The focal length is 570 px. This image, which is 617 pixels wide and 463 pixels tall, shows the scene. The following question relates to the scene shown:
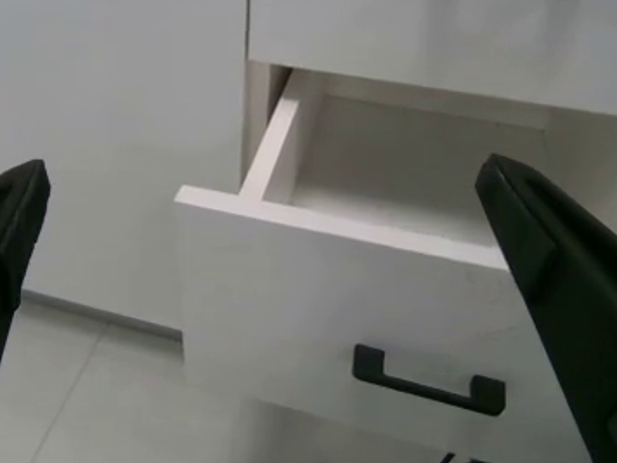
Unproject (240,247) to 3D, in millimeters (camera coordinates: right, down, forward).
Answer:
(-46, 10, 373)

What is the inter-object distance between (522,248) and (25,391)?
2.689ft

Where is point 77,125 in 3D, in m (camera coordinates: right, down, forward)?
(-0.241, -0.110, 0.562)

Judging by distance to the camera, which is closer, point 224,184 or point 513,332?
point 513,332

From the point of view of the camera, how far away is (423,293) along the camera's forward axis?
371 mm

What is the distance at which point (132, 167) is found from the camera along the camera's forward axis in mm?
584

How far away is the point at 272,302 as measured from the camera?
0.403 m

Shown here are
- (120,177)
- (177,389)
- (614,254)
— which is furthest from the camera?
(177,389)

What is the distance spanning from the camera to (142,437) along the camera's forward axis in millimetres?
751

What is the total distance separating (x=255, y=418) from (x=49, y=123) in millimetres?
472

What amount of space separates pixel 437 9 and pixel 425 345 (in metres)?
0.248

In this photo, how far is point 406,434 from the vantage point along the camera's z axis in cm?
48.4

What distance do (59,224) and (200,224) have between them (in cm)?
37.9

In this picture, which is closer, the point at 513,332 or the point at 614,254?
the point at 614,254

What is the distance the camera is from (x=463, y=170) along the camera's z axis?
0.687 metres

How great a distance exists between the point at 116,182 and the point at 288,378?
0.294 m

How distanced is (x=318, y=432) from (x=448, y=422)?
0.359 m

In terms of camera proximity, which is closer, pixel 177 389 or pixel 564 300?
pixel 564 300

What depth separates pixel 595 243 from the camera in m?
0.107

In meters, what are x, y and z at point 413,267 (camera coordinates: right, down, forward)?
(0.061, 0.022, 0.358)

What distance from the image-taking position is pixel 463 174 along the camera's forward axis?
682mm

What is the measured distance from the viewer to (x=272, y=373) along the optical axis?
463mm

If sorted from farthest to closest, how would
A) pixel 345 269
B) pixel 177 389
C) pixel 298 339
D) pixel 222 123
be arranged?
pixel 177 389 → pixel 222 123 → pixel 298 339 → pixel 345 269
